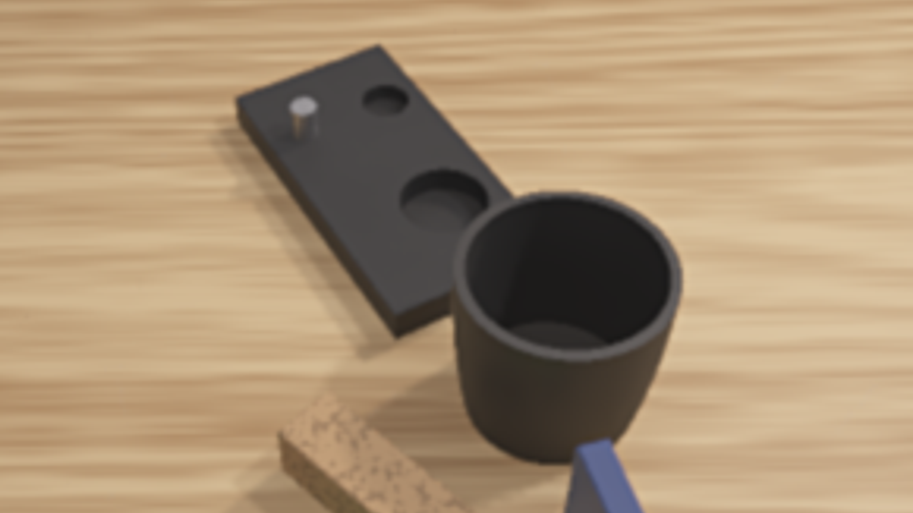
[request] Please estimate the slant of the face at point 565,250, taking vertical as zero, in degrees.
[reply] 3
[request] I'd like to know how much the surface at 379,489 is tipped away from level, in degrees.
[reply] 1
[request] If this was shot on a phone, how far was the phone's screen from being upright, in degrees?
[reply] 47
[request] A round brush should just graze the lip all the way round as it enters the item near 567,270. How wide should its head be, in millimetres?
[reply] 67
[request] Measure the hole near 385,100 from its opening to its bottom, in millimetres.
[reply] 8
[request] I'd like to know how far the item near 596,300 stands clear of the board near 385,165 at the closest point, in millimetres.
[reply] 16
